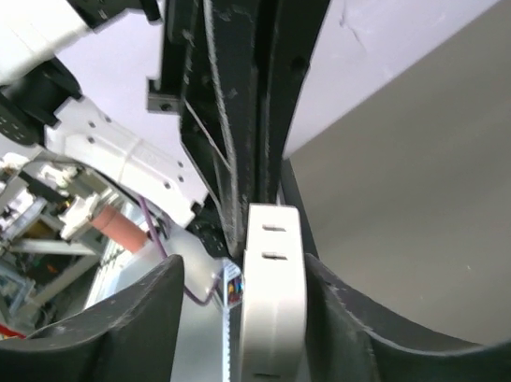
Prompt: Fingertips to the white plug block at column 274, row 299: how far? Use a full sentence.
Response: The distance from the fingertips to the white plug block at column 274, row 299 is 2.0 in.

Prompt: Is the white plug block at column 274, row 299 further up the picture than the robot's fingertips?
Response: No.

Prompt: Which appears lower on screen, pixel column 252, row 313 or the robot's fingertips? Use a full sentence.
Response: Pixel column 252, row 313 is lower in the photo.

